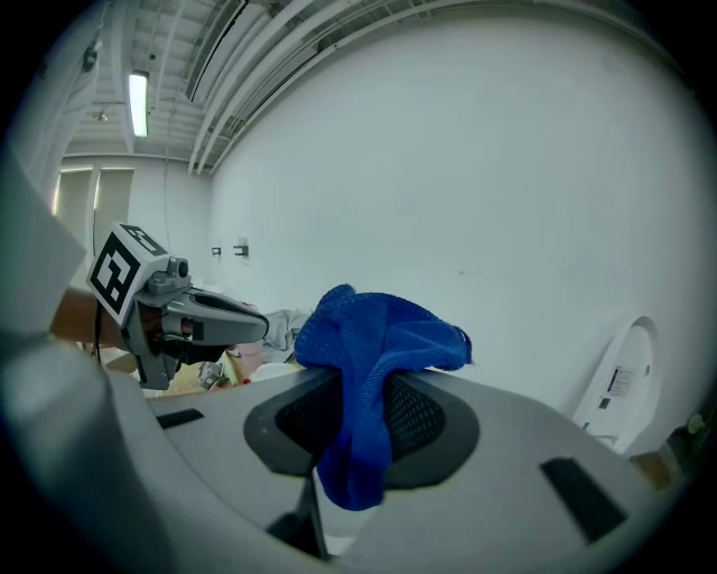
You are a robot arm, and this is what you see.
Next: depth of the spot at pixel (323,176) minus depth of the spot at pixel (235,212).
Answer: Approximately -0.745 meters.
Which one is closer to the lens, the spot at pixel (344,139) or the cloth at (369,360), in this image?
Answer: The cloth at (369,360) is closer to the camera.
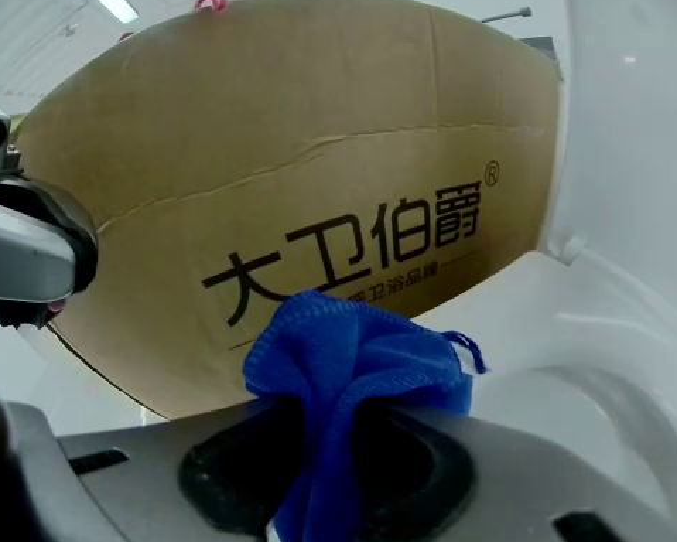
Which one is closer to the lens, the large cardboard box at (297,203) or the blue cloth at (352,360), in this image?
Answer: The blue cloth is closer to the camera.
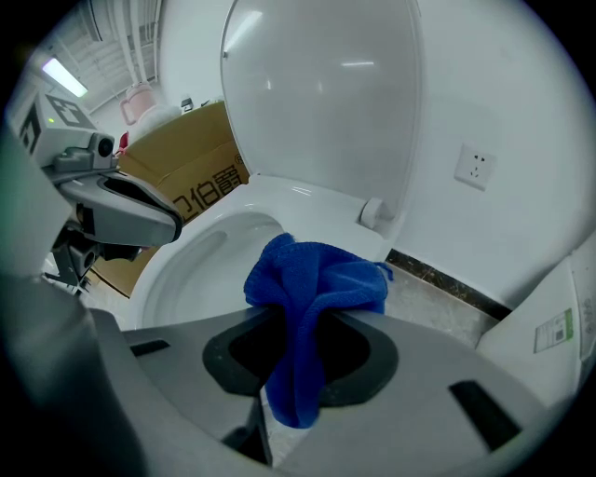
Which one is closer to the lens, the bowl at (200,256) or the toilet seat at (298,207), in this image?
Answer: The toilet seat is closer to the camera.
